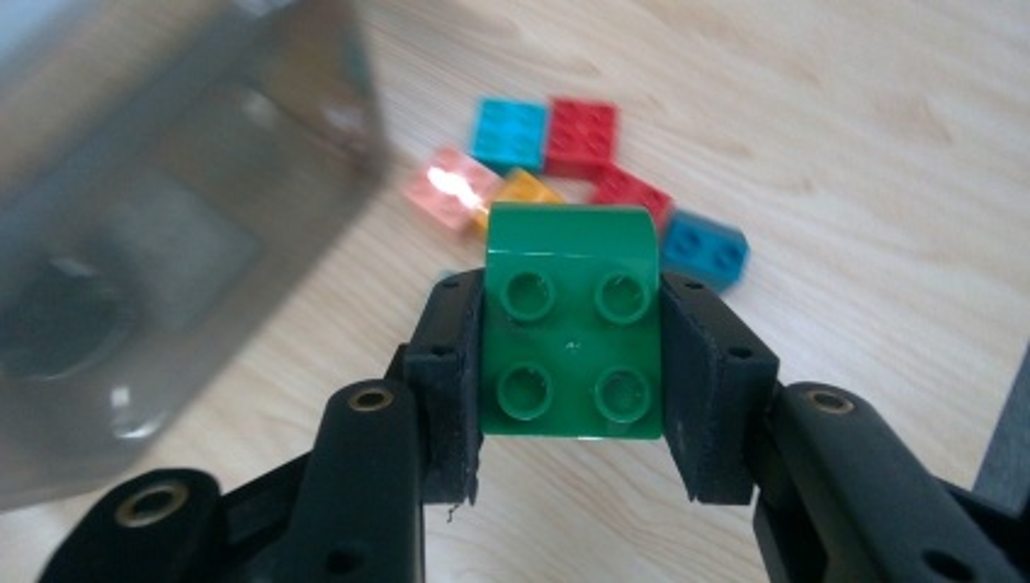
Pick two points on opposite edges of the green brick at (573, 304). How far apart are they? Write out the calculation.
Real span ~ 4.8 cm
Edge pixels: (570, 436), (576, 208)
Span in pixels = sqrt((576 - 570)**2 + (436 - 208)**2) = 228 px
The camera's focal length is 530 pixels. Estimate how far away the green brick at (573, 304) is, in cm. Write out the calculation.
Depth = focal length * real span / span in pixels = 530 * 4.8 / 228 = 11.2 cm
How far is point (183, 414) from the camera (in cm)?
21.5
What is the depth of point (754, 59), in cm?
27.2
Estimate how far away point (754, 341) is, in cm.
7.9
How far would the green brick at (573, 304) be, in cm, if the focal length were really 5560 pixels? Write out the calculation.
Depth = focal length * real span / span in pixels = 5560 * 4.8 / 228 = 117.1 cm
